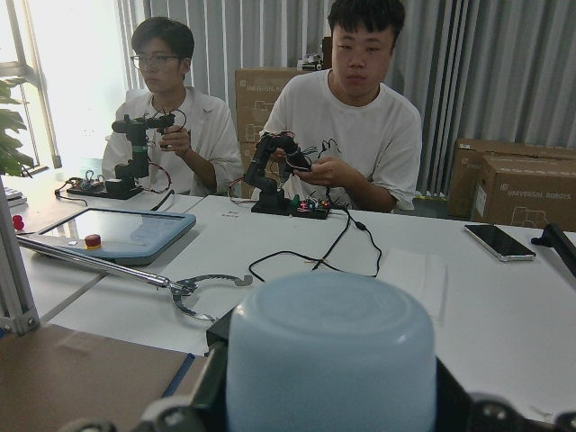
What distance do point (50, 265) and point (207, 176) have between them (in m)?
0.706

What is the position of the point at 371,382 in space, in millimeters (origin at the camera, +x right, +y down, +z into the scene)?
(19, 39, 97)

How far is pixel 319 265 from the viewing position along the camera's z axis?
2.767ft

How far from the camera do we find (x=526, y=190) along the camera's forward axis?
2346 millimetres

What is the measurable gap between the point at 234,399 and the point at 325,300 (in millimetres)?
37

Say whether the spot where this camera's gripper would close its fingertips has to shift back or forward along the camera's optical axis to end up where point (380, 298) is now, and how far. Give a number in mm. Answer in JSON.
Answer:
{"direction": "back", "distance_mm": 38}

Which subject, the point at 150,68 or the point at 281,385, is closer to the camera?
the point at 281,385

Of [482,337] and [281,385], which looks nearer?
[281,385]

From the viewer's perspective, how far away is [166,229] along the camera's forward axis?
0.910 m

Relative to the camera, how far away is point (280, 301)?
0.118 meters

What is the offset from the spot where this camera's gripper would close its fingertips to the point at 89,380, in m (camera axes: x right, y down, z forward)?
(-0.230, 0.121, 0.294)

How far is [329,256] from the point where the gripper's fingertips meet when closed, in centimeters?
71.9

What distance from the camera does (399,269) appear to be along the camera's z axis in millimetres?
821

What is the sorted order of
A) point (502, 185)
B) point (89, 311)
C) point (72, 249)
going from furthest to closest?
point (502, 185), point (72, 249), point (89, 311)

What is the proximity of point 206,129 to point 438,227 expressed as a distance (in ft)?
3.060

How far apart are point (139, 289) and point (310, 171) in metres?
0.698

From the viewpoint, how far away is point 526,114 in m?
2.964

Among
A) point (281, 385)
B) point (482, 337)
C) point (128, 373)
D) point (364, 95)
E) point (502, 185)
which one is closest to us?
point (281, 385)

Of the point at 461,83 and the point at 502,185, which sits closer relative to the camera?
the point at 502,185

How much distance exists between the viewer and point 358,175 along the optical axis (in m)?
1.346

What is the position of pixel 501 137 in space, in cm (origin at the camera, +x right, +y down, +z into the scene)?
(155.1, -57.7, 306.3)

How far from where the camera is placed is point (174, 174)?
148.1 cm

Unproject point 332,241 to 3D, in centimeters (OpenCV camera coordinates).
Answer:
(9.6, 5.8, 94.1)

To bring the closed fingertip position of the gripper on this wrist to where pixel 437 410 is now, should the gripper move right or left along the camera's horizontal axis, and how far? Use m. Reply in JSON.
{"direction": "right", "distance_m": 0.033}

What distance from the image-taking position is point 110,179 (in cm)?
120.9

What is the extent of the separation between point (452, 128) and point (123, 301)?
2906mm

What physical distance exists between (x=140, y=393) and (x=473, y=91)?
313.2 cm
